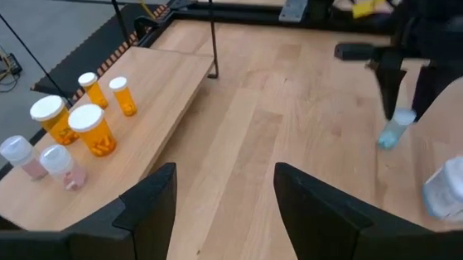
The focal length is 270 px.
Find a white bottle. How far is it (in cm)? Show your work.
Pixel: (443, 185)
Endpoints: (443, 165), (443, 219)
Apparent size = 219 - 165 = 54 px
Actual size ≈ 6.1 cm
Depth = focal length × actual size / apparent size = 270 × 6.1 / 54 = 30.5 cm
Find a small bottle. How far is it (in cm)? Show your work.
Pixel: (18, 151)
Endpoints: (6, 139), (42, 176)
Apparent size = √((42 - 6)² + (176 - 139)²) = 52 px
Actual size ≈ 6.7 cm
Depth = focal length × actual size / apparent size = 270 × 6.7 / 52 = 34.8 cm
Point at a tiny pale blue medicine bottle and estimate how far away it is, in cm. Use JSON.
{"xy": [405, 115], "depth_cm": 34.0}
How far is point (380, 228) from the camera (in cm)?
5.7
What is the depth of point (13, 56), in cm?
237.0
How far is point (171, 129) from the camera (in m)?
0.410
